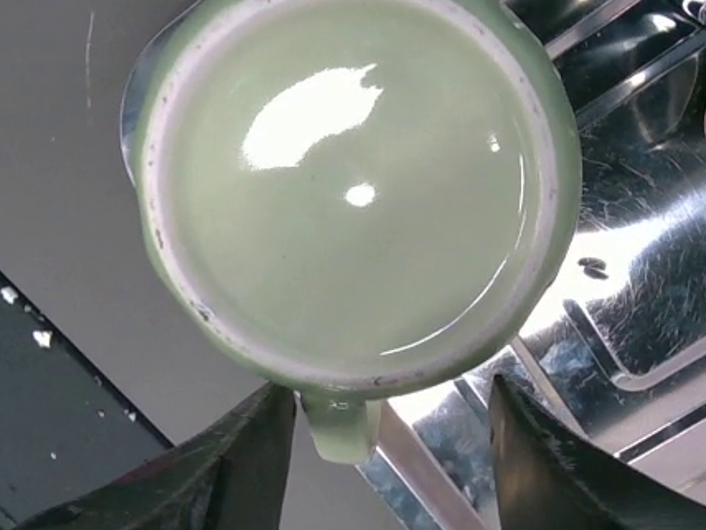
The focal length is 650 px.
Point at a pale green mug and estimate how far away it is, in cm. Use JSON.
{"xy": [358, 169], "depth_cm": 11.0}
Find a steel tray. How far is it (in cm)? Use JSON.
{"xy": [673, 317], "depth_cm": 21.0}
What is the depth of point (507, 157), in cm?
10.8
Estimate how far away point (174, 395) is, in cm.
22.0
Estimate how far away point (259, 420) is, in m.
0.114
